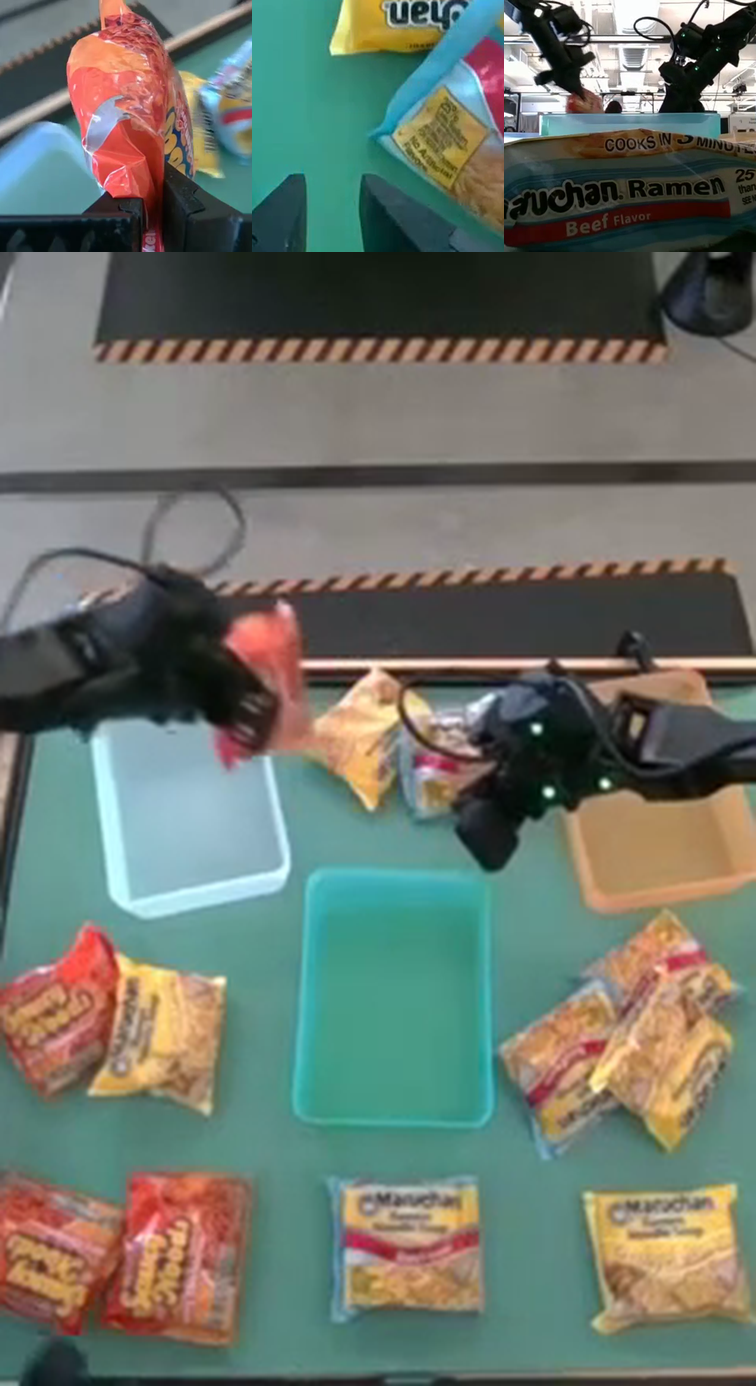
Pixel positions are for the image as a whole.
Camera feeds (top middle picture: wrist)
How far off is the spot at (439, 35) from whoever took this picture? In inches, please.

8.6in

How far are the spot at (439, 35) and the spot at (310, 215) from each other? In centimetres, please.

11.2cm

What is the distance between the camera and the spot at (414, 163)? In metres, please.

0.205m

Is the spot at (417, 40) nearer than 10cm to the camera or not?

No

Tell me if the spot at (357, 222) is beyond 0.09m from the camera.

Yes

